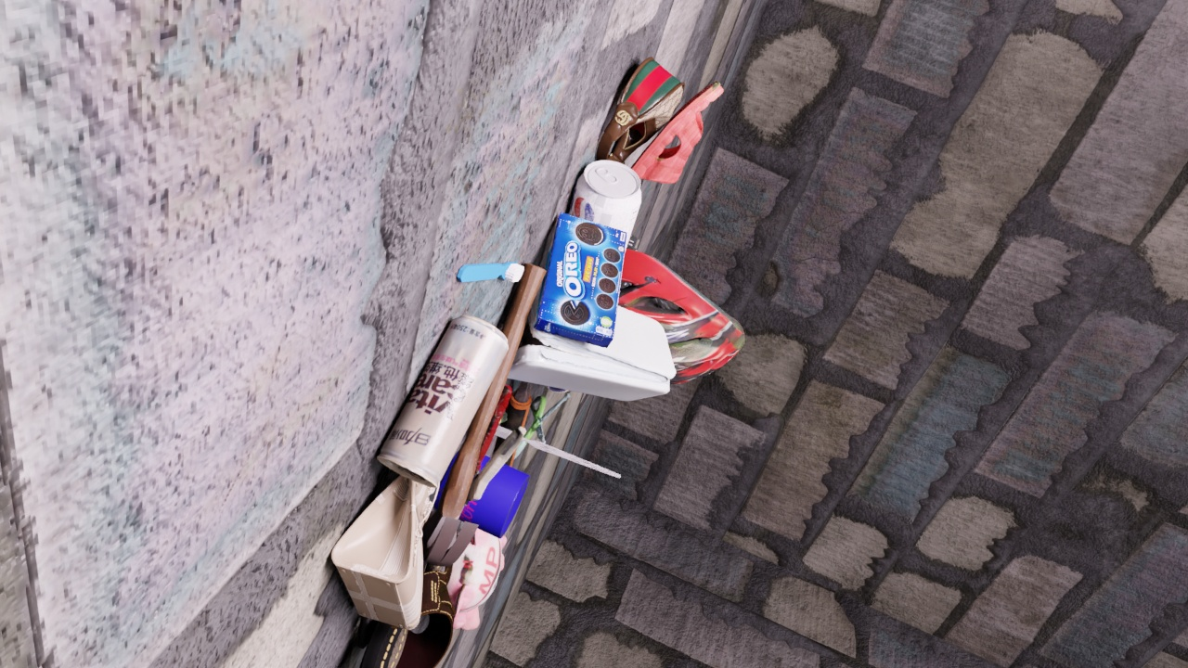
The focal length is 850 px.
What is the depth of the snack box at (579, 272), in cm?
92.0
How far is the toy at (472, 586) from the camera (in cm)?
118.8
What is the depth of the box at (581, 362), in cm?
98.0
